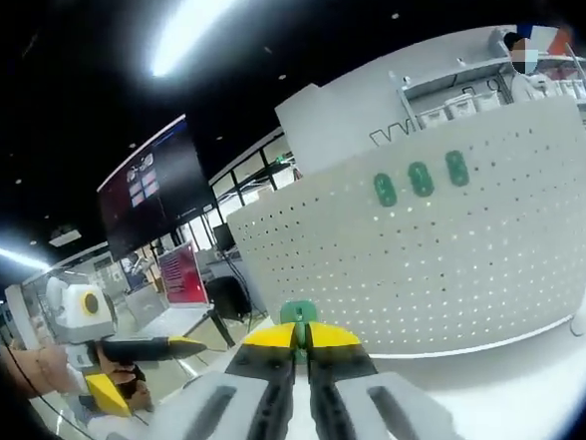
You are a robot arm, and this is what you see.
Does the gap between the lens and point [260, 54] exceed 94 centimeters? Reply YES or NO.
YES
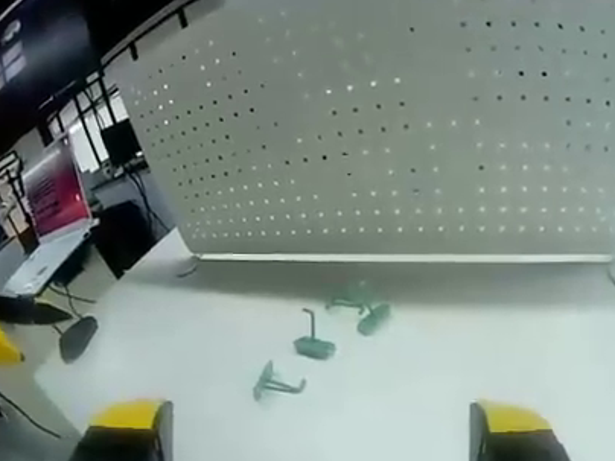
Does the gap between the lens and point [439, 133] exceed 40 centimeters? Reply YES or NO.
NO
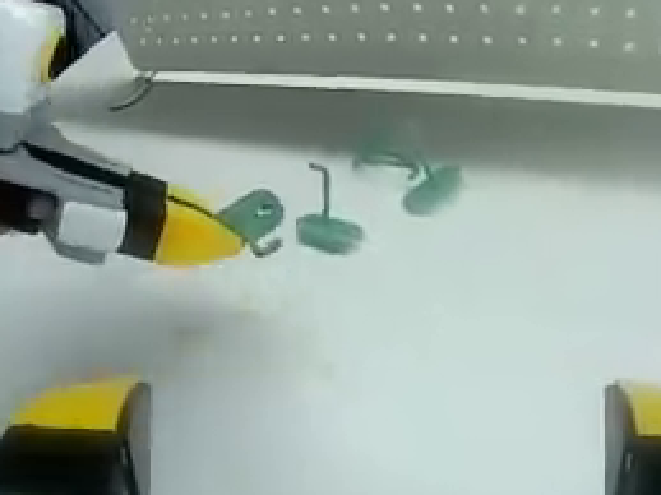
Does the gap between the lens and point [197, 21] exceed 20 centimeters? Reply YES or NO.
YES
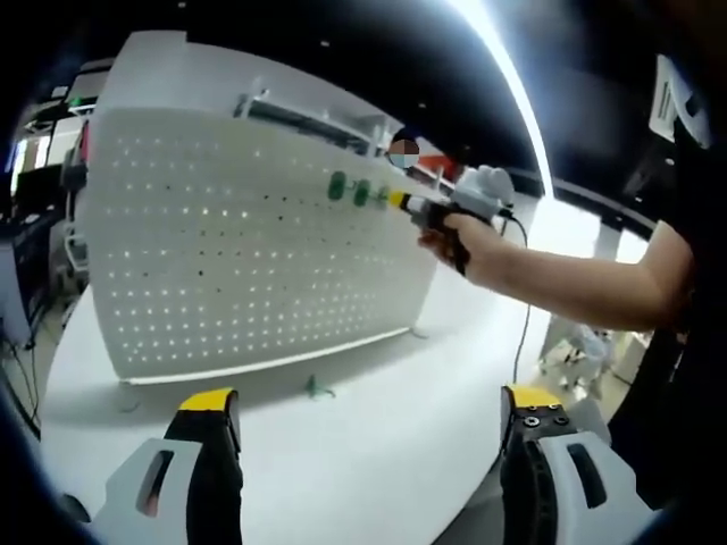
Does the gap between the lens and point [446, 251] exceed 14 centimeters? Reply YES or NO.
YES
